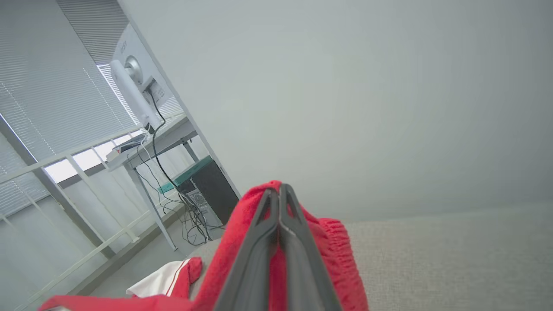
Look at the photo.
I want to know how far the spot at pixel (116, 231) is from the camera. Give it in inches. 59.5 in
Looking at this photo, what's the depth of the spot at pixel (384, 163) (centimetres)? 53.9 cm
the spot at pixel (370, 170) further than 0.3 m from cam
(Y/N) Y
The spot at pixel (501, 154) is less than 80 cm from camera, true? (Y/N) Y
